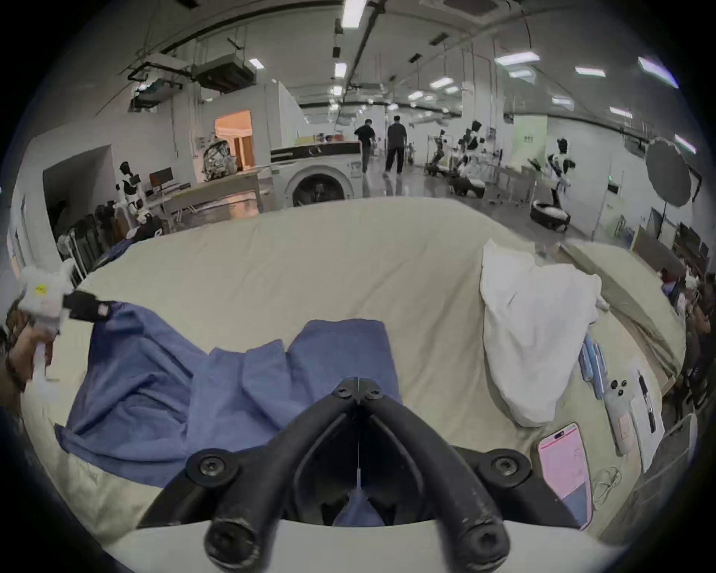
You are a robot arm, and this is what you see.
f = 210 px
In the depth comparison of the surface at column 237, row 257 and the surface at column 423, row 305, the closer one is the surface at column 423, row 305.
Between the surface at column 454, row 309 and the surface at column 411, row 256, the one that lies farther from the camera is the surface at column 411, row 256.
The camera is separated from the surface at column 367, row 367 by 23.2 cm.
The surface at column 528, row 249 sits 47.9 cm from the camera.
